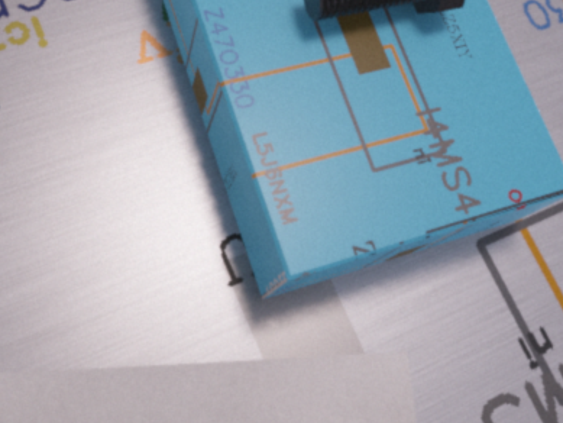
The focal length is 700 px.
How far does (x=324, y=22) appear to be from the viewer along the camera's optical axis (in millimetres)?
164

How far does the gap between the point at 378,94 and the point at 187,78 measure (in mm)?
51

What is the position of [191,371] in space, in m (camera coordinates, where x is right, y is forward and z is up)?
(-0.016, 0.122, -0.028)

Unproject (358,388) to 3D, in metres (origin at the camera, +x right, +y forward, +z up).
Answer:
(0.014, 0.128, -0.032)

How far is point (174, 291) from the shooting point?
16.4 centimetres

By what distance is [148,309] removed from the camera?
0.531 ft

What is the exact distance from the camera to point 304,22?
163 mm

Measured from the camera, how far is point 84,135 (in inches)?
6.68

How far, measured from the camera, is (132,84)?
0.18 meters

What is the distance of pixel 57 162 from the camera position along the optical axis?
166mm

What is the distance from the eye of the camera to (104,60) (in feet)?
0.58

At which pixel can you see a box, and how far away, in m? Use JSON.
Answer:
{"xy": [342, 90], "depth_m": 0.160}
